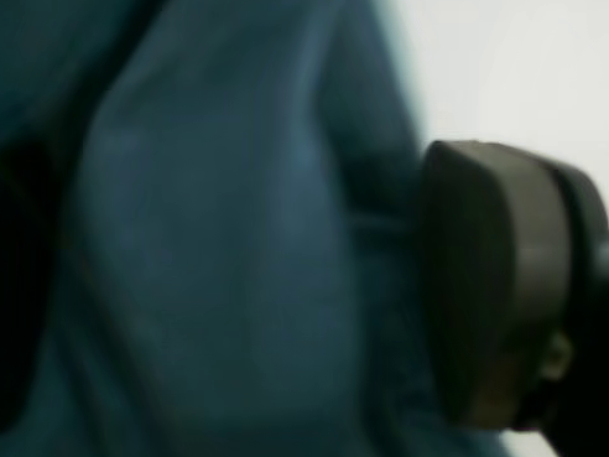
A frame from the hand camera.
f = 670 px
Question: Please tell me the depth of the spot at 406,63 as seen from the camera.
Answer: 0.130 m

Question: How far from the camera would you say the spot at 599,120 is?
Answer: 0.129 m

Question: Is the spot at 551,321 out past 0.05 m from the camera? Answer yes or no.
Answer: yes

